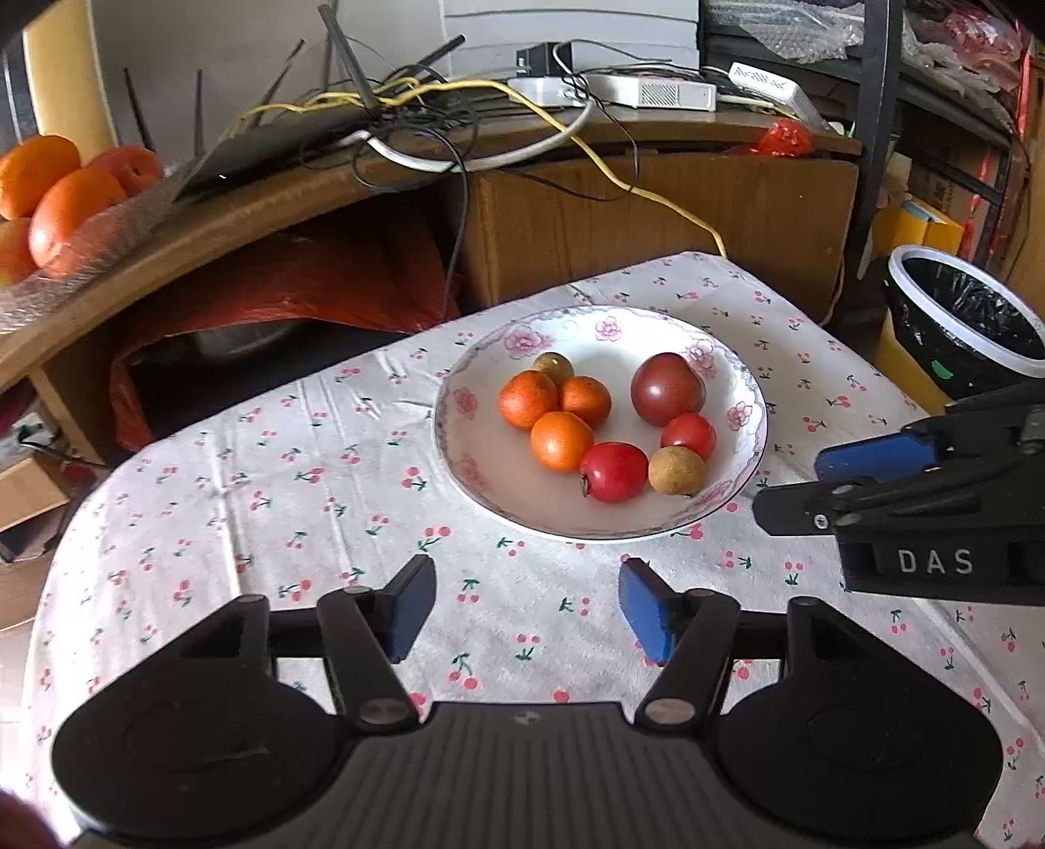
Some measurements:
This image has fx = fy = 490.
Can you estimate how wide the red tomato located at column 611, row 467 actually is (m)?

0.033

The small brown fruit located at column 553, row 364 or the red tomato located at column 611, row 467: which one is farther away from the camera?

small brown fruit

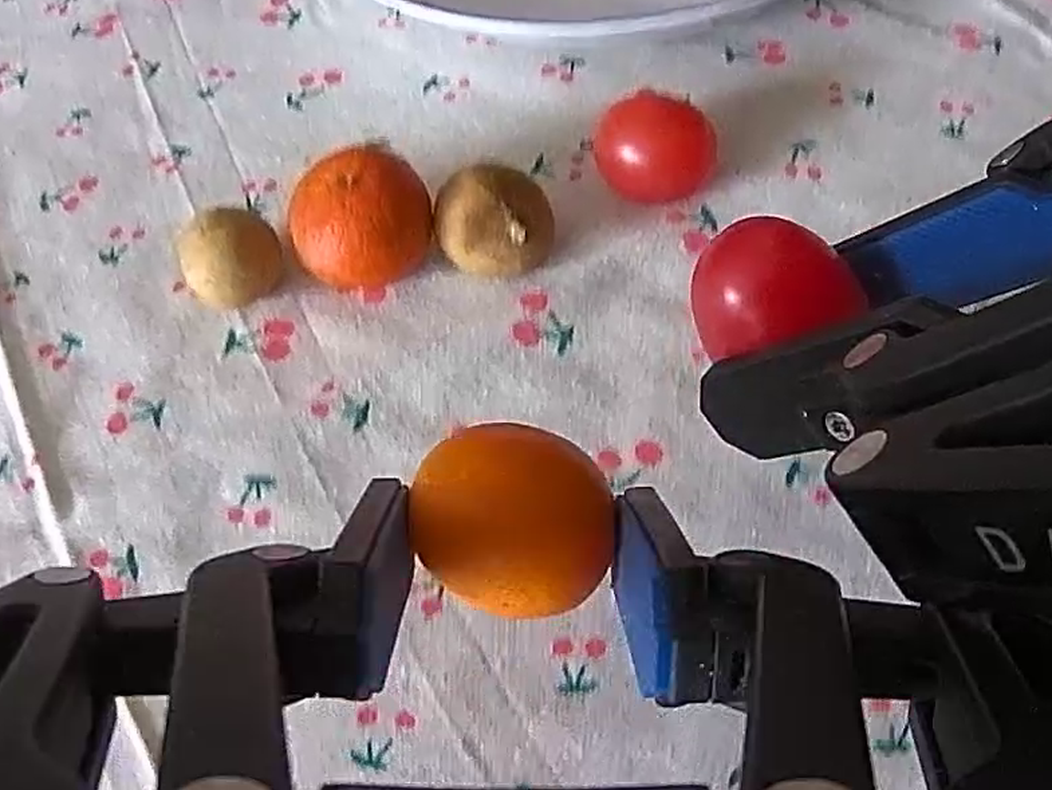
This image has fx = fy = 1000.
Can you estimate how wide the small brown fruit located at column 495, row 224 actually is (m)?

0.028

